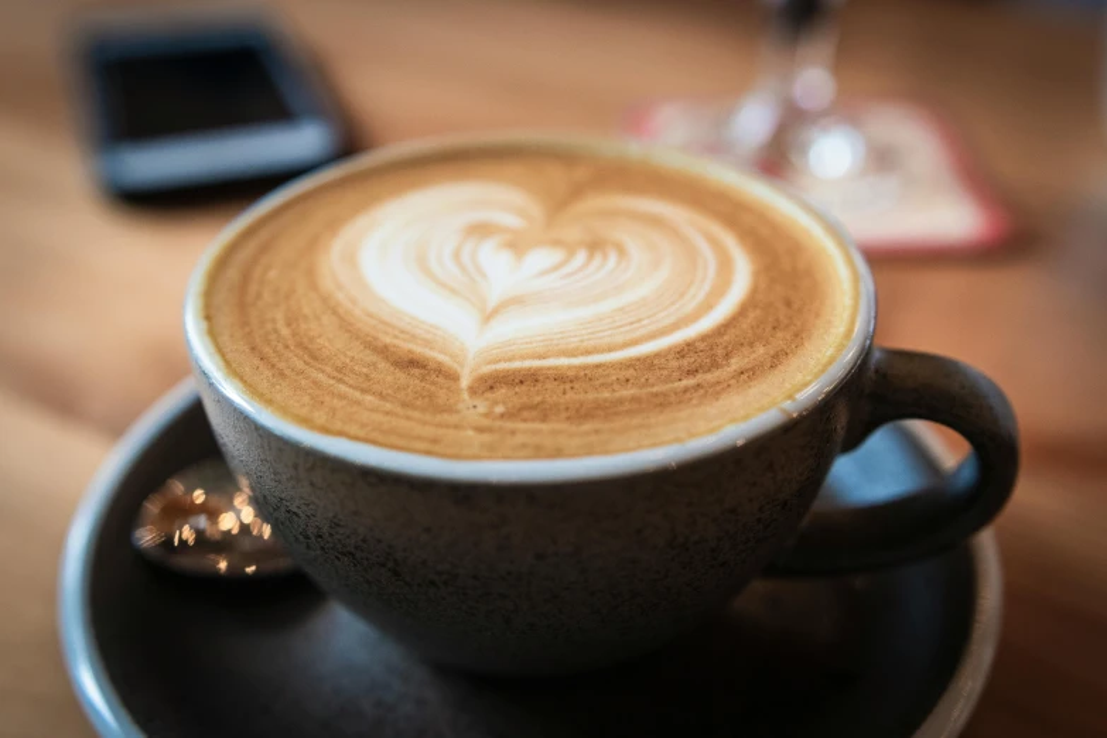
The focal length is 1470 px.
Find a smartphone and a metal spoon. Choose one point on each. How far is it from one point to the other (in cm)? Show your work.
Smartphone: pixel (200, 101), depth ~ 41.2 cm
Metal spoon: pixel (208, 526), depth ~ 25.5 cm
Gap across the image ~ 11.0 cm
Depth gap = 41.2 - 25.5 = 15.7 cm
Total distance = sqrt(gap across the image**2 + depth gap**2) = sqrt(11.0**2 + 15.7**2) = 19.2 cm
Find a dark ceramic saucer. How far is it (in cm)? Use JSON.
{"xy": [386, 689], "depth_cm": 23.0}
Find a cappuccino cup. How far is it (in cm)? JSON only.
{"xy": [563, 396], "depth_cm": 20.7}
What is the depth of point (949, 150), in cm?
39.9
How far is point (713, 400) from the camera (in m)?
0.20
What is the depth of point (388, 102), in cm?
43.6
